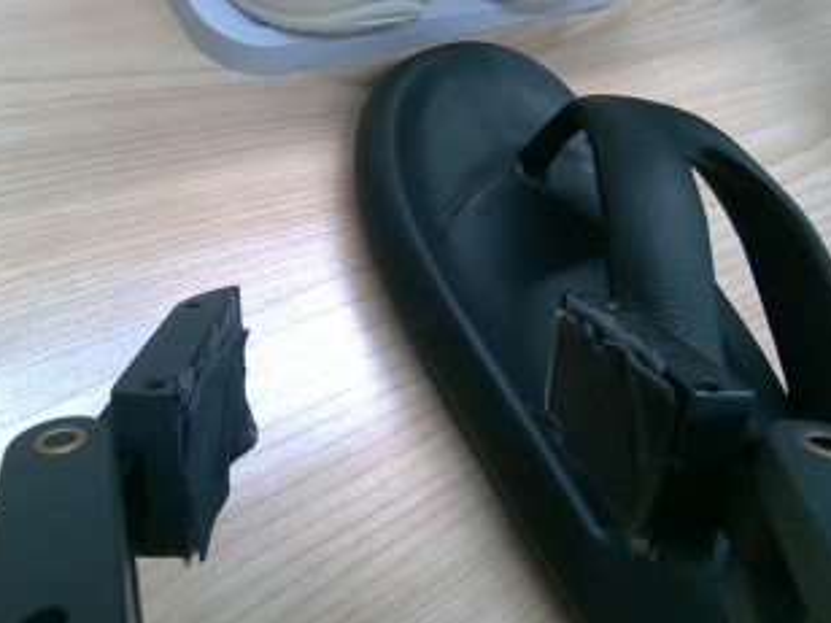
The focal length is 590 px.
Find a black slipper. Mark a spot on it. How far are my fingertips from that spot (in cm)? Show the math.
Where the fingertips would meet: pixel (392, 334), depth ≈ 11.2 cm
Black slipper: pixel (500, 238), depth ≈ 18.8 cm
Ahead = object depth - fingertip depth = 18.8 - 11.2 = 7.6 cm
Right of the fingertips ≈ 4.1 cm
Down from the fingertips ≈ -2.9 cm
Distance = √(ahead² + right² + down²) = √(7.6² + 4.1² + (-2.9)²) = 9.1 cm
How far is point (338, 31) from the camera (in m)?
0.198
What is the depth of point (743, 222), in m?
0.180
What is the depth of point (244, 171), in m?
0.186
